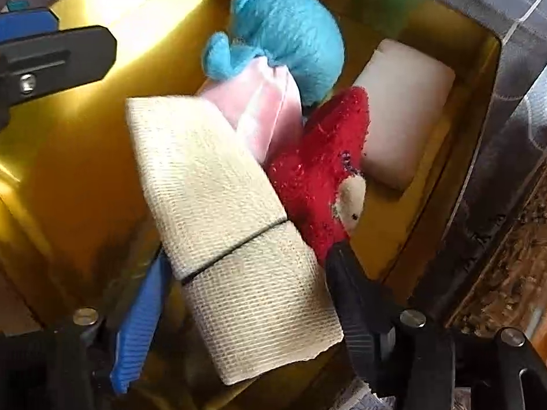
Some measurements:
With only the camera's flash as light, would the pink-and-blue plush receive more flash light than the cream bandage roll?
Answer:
no
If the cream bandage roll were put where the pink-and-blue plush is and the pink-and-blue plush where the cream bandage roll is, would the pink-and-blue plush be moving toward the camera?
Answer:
yes
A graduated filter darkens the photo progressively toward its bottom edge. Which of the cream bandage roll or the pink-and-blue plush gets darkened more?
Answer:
the cream bandage roll
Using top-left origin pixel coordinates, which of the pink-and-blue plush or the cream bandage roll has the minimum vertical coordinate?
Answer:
the pink-and-blue plush
